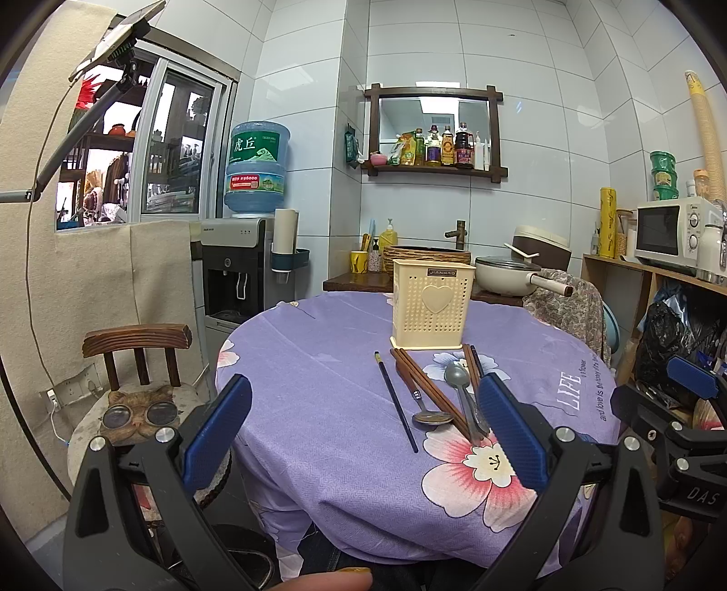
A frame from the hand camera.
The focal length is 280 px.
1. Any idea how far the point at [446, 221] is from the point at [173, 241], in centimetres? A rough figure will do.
128 cm.
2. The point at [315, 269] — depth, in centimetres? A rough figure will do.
120 cm.
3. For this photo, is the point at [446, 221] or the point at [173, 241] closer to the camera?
The point at [173, 241].
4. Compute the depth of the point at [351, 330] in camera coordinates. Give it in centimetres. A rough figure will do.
57 cm.
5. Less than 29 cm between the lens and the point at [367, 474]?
Yep.
